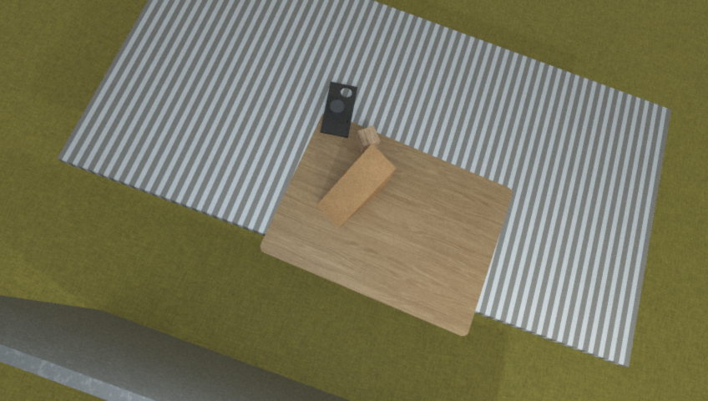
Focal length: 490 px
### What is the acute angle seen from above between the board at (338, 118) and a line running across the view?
Around 80 degrees

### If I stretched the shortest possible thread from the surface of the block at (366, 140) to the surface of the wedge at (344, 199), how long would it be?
Around 3.0 centimetres

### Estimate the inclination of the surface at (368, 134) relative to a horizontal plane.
Around 0 degrees

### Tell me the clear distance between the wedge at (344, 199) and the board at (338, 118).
Around 8.2 centimetres

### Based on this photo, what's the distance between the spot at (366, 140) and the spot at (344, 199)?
Around 16.3 centimetres

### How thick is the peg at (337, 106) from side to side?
Around 3.7 centimetres

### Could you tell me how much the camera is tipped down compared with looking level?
Around 73 degrees

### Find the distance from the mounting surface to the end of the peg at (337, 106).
Around 3.1 centimetres

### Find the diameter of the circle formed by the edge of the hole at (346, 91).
Around 3.2 centimetres

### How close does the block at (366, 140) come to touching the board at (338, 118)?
Around 1.9 centimetres

